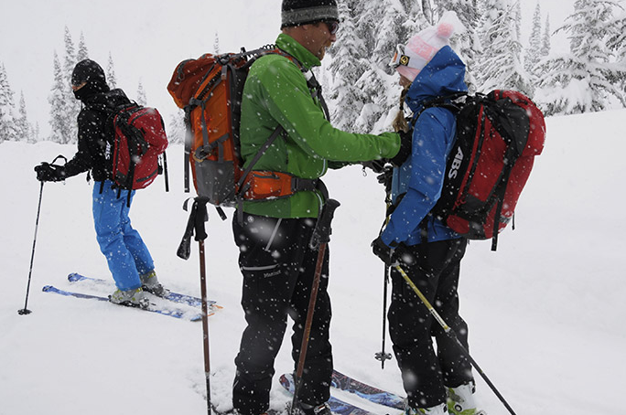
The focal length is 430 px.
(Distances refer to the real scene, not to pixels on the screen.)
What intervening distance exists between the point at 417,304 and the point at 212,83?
2.21m

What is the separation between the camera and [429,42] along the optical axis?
3.15 meters

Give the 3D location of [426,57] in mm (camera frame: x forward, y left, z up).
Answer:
(3176, -847, 1123)

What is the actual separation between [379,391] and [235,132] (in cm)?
275

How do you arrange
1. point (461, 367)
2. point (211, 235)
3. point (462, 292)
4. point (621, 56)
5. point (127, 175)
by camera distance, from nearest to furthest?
1. point (461, 367)
2. point (127, 175)
3. point (462, 292)
4. point (211, 235)
5. point (621, 56)

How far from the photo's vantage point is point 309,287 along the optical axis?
3350mm

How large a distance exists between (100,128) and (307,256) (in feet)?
12.0

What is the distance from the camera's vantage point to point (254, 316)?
3222 millimetres

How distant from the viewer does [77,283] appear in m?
7.02

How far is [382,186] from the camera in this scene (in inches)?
395

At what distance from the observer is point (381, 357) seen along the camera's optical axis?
4440mm

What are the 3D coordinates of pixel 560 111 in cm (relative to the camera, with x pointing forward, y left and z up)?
(1853, -1113, 435)

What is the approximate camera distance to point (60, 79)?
4593 centimetres

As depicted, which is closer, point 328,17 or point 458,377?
point 328,17

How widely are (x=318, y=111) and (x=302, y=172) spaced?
47cm

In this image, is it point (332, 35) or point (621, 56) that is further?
point (621, 56)

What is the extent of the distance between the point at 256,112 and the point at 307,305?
1.50 metres

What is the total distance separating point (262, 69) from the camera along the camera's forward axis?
111 inches

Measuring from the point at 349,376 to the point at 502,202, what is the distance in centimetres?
250

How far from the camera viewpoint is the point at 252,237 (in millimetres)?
3122

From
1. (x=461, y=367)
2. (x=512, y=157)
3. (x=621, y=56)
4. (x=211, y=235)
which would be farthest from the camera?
(x=621, y=56)

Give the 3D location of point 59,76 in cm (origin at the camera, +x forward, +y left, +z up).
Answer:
(4642, 2544, 1324)

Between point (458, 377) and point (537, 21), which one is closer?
point (458, 377)
